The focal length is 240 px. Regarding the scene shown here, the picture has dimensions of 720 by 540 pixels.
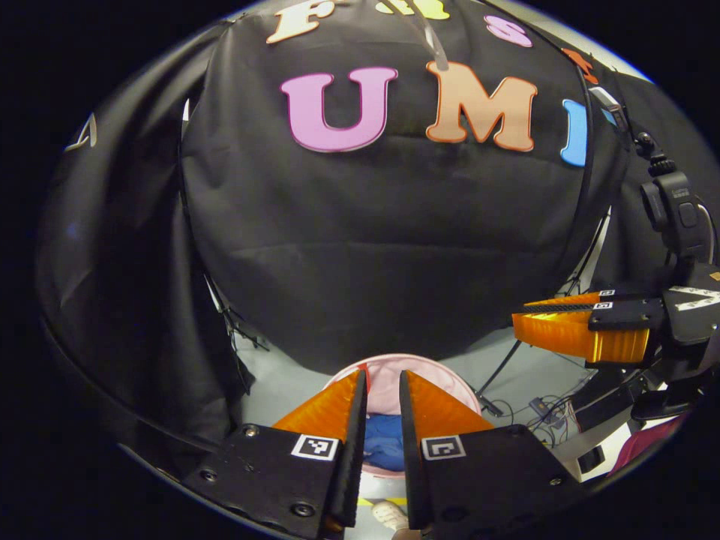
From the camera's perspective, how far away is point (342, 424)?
0.080 metres

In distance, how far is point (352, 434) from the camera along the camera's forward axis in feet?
0.238

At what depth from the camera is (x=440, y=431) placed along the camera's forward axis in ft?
0.229

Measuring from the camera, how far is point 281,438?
6.1 cm

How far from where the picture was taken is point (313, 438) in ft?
0.208
